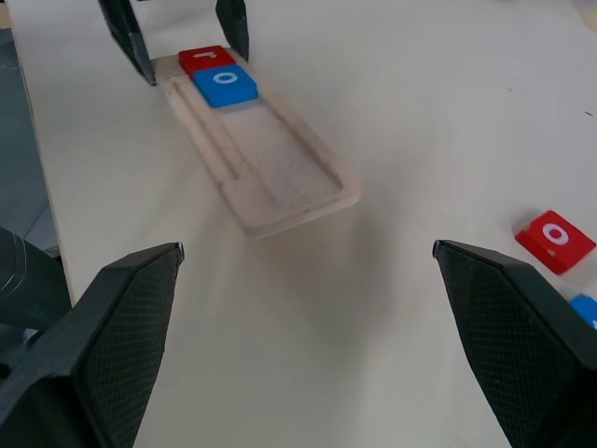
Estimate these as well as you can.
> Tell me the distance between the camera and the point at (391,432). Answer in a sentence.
In camera coordinates, the point at (391,432) has a depth of 150 millimetres.
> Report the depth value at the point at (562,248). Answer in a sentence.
The range from the camera to the point at (562,248) is 204 millimetres.
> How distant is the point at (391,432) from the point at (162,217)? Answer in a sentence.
The actual distance between the point at (162,217) and the point at (391,432) is close to 155 millimetres.
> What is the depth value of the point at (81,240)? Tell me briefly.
The depth of the point at (81,240) is 200 millimetres.
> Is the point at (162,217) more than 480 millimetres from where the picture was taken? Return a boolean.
False
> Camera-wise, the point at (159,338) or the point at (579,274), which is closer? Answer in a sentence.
The point at (159,338) and the point at (579,274) differ in depth, and the closer of them is the point at (159,338).
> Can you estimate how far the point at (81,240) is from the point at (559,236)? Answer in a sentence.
The vector from the point at (559,236) to the point at (81,240) has a length of 267 millimetres.
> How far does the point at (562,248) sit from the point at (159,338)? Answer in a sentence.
The distance from the point at (159,338) to the point at (562,248) is 218 millimetres.
